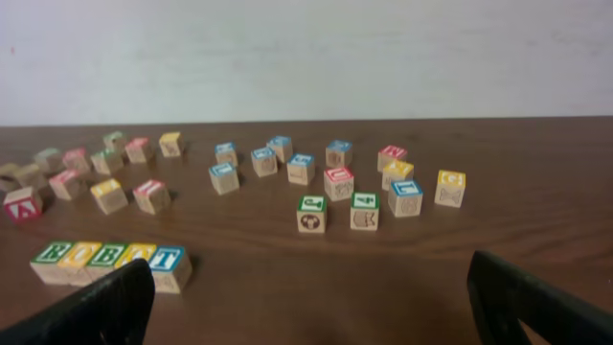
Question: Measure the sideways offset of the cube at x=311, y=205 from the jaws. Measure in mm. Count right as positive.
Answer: 8

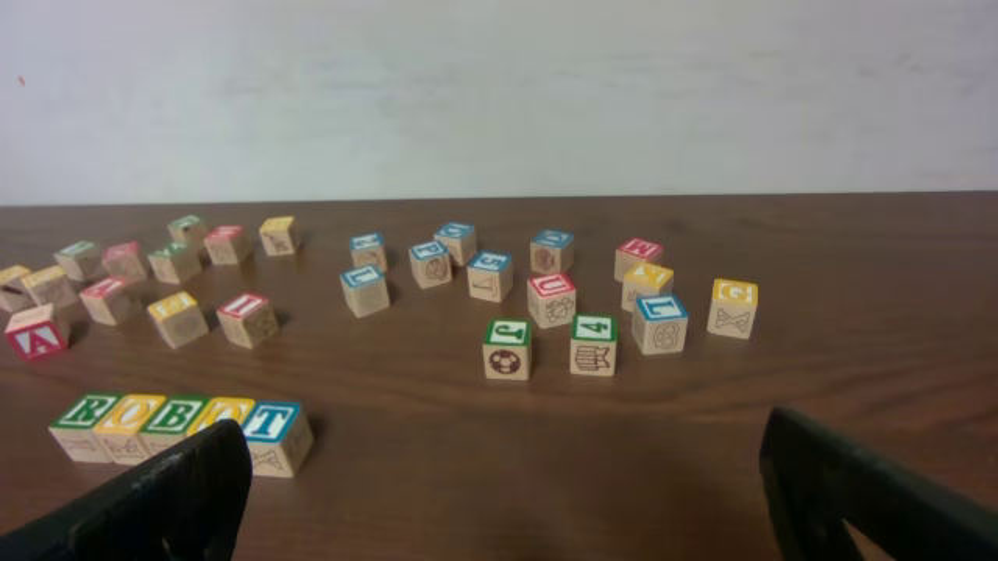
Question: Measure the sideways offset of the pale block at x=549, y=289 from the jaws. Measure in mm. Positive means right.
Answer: 41

